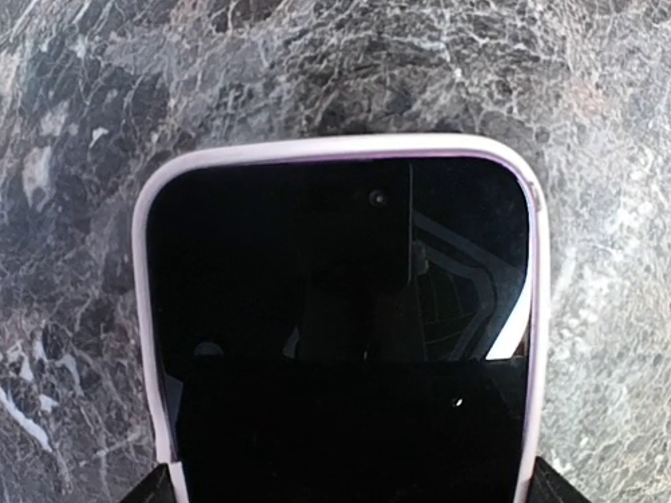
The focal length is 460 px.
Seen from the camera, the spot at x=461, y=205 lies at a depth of 3 in.
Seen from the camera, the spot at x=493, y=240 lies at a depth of 3 in.
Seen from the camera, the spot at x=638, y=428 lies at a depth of 4 in.
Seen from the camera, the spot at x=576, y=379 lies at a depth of 4 in.
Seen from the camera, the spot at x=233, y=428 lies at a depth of 3 in.
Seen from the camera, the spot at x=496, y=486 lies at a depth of 3 in.
